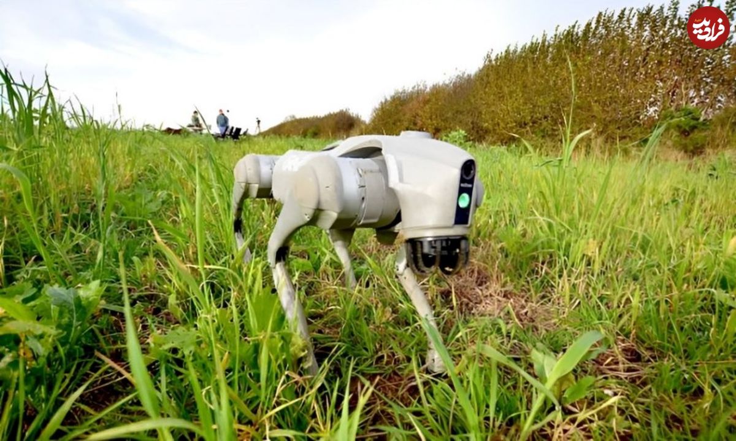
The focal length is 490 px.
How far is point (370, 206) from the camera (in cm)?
84.5
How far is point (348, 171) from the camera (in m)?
0.839
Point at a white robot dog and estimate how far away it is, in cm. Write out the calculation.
Location: (367, 198)
Edge pixels: (232, 204), (473, 210)
Span in pixels = sqrt((473 - 232)^2 + (210 - 204)^2) = 241 px
Actual span ≈ 42.0 cm
Distance = focal length * actual span / span in pixels = 490 * 42.0 / 241 = 85.4 cm
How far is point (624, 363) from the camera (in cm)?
106.9
